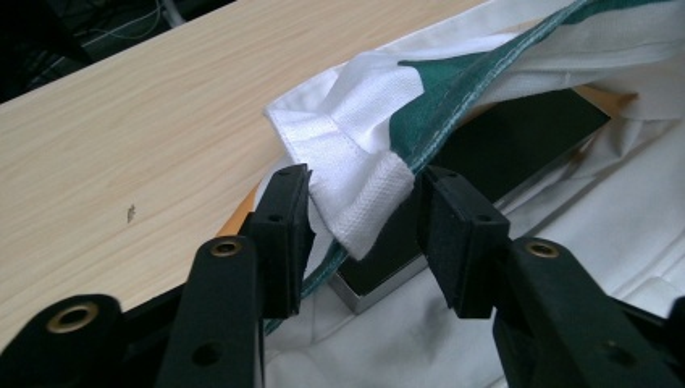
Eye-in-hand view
Query: What depth does the camera see the spot at (97, 34) at?
A: 0.753m
B: 1.529m
C: 0.371m
Result: B
Query: Compare the depth of the spot at (217, 290) and the spot at (651, 238). Which is farther?
A: the spot at (651, 238)
B: the spot at (217, 290)
Result: A
Query: Distance of the spot at (256, 136) from camera < 0.2m?
A: Yes
B: No
Result: B
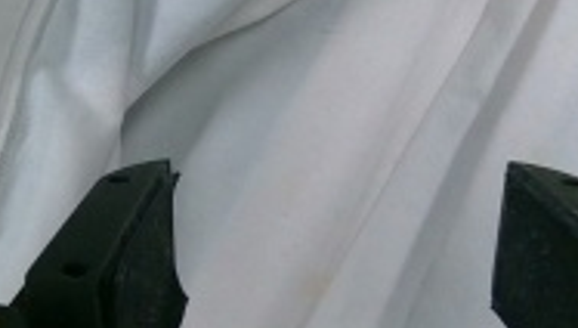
Query: What depth does the camera see the spot at (72, 85) at?
A: 0.303m
B: 0.474m
C: 0.193m
Result: C
Query: Compare the depth of the spot at (505, 317) and the spot at (159, 26). Which is farther?
A: the spot at (159, 26)
B: the spot at (505, 317)
Result: A
Query: Distance of the spot at (576, 78) from camera < 0.08m?
A: Yes
B: No
Result: B
